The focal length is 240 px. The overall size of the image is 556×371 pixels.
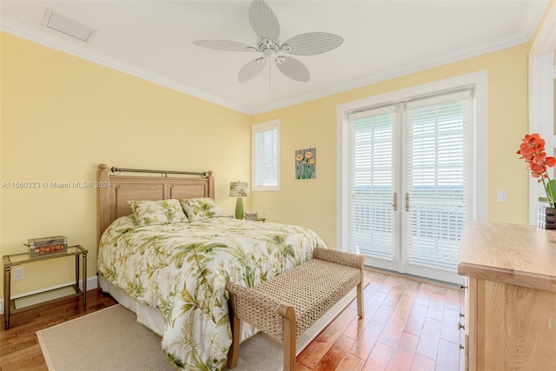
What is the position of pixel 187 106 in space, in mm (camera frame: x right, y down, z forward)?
(-1422, -1238, 3785)

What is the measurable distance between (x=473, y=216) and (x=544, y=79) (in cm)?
146

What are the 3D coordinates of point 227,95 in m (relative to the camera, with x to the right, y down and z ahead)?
(-0.86, -1.52, 4.07)

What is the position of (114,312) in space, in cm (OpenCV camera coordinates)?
(-154, 120, 228)

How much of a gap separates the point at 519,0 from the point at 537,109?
1.00m

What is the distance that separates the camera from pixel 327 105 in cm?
386

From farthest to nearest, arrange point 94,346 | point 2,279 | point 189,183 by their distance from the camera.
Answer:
1. point 189,183
2. point 2,279
3. point 94,346

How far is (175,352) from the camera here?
4.80ft

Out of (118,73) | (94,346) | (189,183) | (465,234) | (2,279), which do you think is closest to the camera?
(465,234)

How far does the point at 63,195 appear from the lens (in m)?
2.65

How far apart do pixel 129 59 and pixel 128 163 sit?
1.28m

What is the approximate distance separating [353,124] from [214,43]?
7.72 feet

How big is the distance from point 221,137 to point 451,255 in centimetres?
379

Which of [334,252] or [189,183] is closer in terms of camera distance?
[334,252]

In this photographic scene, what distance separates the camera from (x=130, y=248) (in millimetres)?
2176

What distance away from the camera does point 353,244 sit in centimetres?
363

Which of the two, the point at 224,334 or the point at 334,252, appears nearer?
the point at 224,334

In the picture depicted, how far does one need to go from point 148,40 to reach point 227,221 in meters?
2.20

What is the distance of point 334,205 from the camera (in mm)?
3742

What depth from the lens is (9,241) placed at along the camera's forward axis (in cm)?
232

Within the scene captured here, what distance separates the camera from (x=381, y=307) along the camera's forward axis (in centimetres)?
238

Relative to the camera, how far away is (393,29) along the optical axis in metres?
2.38

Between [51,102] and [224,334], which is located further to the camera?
[51,102]
